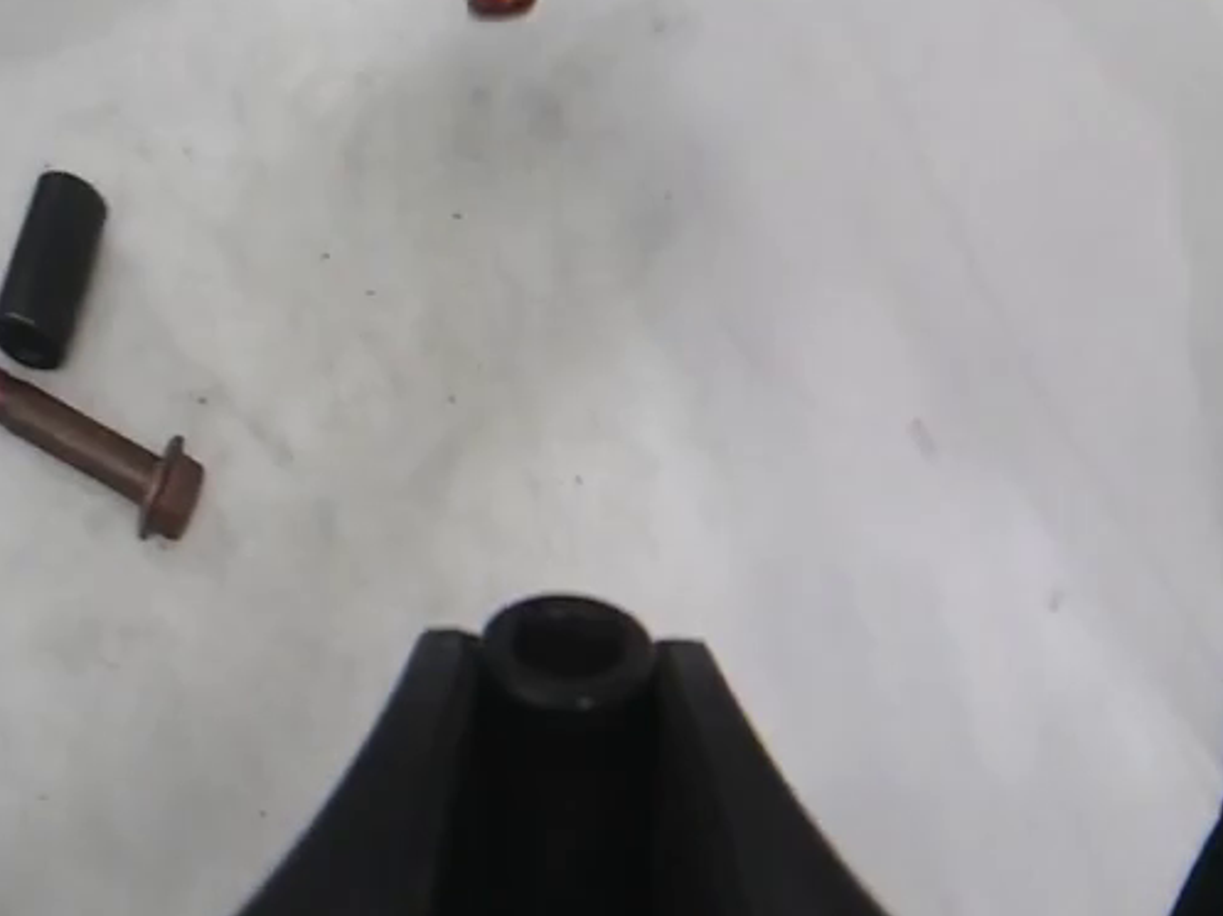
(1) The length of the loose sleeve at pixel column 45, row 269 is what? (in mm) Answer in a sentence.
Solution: The overall length of the loose sleeve at pixel column 45, row 269 works out to 44 millimetres.
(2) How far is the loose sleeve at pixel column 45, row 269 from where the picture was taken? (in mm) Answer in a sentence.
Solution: The camera is separated from the loose sleeve at pixel column 45, row 269 by 257 millimetres.
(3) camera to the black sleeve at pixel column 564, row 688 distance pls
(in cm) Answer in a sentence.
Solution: The black sleeve at pixel column 564, row 688 sits 10.0 centimetres from the camera.
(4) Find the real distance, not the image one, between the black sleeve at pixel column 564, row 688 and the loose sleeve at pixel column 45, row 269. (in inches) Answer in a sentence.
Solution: The distance from the black sleeve at pixel column 564, row 688 to the loose sleeve at pixel column 45, row 269 is 7.7 inches.
